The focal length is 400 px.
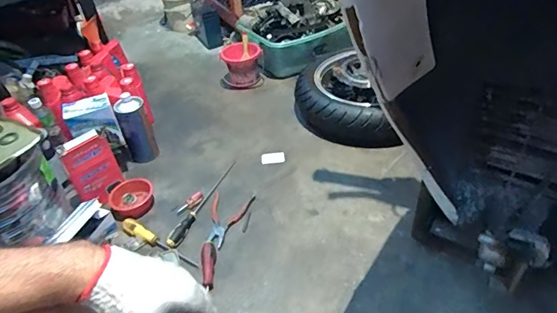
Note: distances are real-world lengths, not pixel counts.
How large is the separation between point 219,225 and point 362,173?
43.3 cm

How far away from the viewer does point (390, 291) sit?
885mm

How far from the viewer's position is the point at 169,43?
1949 millimetres

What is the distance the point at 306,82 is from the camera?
1372mm

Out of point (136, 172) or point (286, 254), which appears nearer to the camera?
point (286, 254)

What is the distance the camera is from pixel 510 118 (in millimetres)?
589

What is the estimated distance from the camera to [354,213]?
3.528ft

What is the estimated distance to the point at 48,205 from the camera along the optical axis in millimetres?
968

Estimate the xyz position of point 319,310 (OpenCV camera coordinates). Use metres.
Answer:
(0.086, 0.326, 0.859)

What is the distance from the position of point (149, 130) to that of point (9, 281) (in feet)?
3.228

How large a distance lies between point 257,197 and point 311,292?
0.332 m

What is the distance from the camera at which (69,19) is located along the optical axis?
70.86 inches

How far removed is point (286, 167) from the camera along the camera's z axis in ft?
4.049

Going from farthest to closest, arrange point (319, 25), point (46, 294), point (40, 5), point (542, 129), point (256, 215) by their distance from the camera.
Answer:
point (40, 5), point (319, 25), point (256, 215), point (542, 129), point (46, 294)

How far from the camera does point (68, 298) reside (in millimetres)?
344

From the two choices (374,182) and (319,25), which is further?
(319,25)

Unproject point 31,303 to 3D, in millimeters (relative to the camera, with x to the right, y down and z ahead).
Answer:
(-207, 123, 336)

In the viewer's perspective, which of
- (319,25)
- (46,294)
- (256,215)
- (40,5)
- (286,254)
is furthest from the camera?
(40,5)

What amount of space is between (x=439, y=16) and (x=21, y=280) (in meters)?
0.551

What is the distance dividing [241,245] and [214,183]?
248 mm

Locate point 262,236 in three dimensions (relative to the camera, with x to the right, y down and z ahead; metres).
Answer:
(-0.042, 0.204, 1.030)

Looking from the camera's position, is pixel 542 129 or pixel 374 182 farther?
pixel 374 182

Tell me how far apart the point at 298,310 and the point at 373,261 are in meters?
0.217
